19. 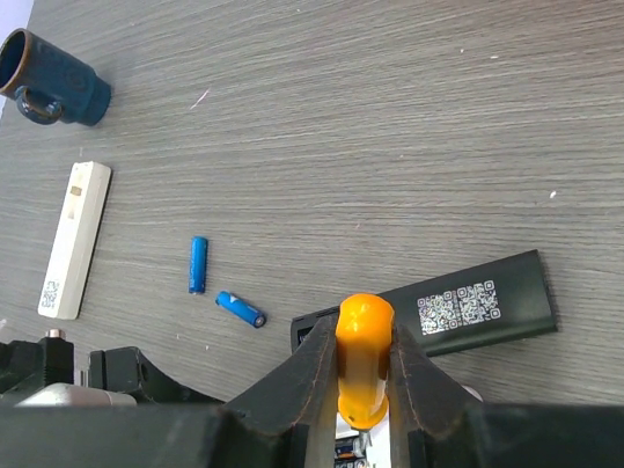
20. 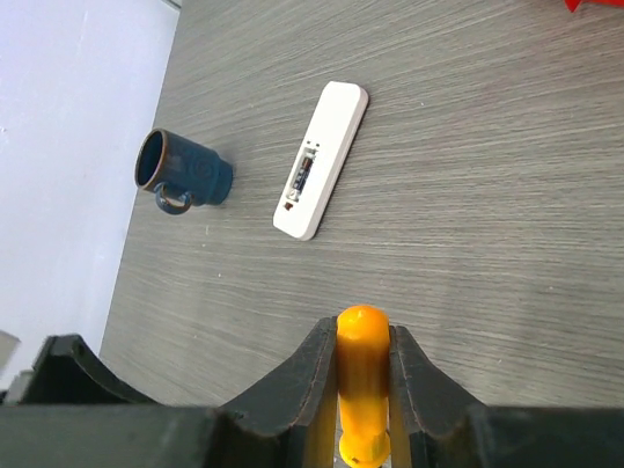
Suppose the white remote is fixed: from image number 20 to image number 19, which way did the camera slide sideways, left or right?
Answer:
Right
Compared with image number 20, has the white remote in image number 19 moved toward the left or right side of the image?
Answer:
Left
